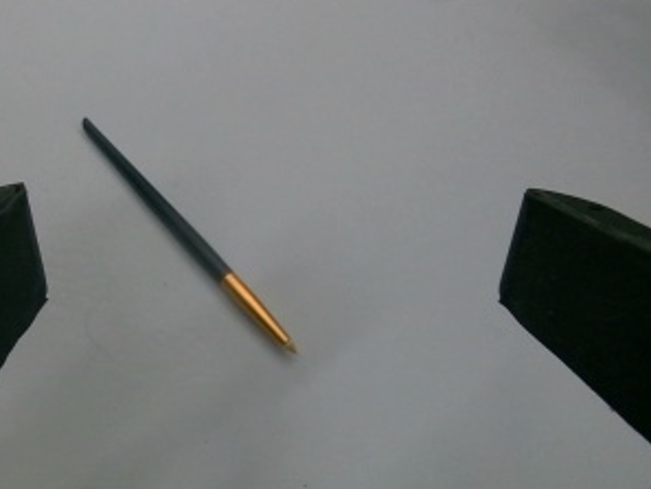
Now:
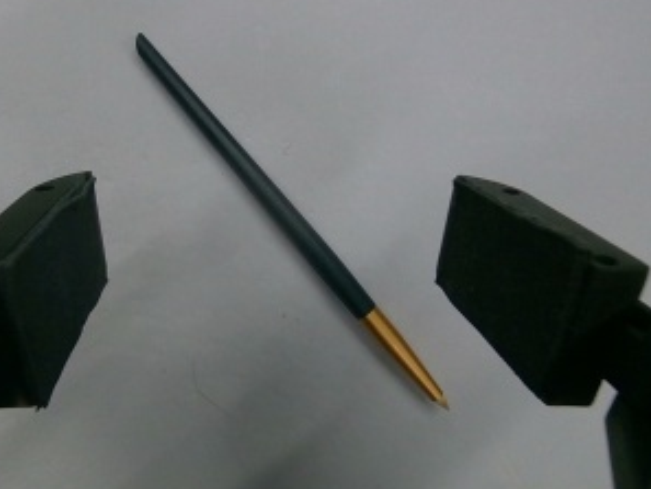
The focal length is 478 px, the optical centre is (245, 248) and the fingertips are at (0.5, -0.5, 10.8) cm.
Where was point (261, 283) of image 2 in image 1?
[149, 261]
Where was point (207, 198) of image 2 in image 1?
[119, 212]
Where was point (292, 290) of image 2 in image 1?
[173, 267]
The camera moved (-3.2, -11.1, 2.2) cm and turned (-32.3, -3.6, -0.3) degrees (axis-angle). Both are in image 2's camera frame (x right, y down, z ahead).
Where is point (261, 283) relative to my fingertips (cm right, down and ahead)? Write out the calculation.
Same point in image 1: (149, 261)
Lens distortion: small
Without the rotation = (149, 261) rotated by (32.3, 3.6, 0.3) degrees = (169, -35)
Disparity in y = -35 - 283 = -318 px
Pixels from centre = -35 - 248 = -283 px
Depth = (focal length * move down - pixels from centre * move ahead) / disparity = (478 * (-11.1) - (-283) * 2.2) / (-318) = (-5305.8 - (-622.6)) / (-318) = -4683.2 / (-318) = 14.7 cm
Right of the camera = (x - centre x) * depth / focal length = (261 - 245) * 14.7 / 478 = 0.5 cm
Down from the camera = (y - centre y) * depth / focal length = (283 - 248) * 14.7 / 478 = 1.1 cm
Offset = (right, down, depth) - fingertips = (0.5, 1.1, 14.7) - (0.5, -0.5, 10.8) = (0.0, 1.6, 3.9) cm
Between the fingers? no
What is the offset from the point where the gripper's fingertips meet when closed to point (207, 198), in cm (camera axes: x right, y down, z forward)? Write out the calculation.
Same point in image 1: (119, 212)
Lens distortion: small
Without the rotation = (119, 212) rotated by (32.3, 3.6, 0.3) degrees = (126, -104)
Disparity in y = -104 - 198 = -302 px
Pixels from centre = -104 - 248 = -352 px
Depth = (focal length * move down - pixels from centre * move ahead) / disparity = (478 * (-11.1) - (-352) * 2.2) / (-302) = (-5305.8 - (-774.4)) / (-302) = -4531.4 / (-302) = 15.0 cm
Right of the camera = (x - centre x) * depth / focal length = (207 - 245) * 15.0 / 478 = -1.2 cm
Down from the camera = (y - centre y) * depth / focal length = (198 - 248) * 15.0 / 478 = -1.6 cm
Offset = (right, down, depth) - fingertips = (-1.2, -1.6, 15.0) - (0.5, -0.5, 10.8) = (-1.7, -1.1, 4.2) cm
Between the fingers? no
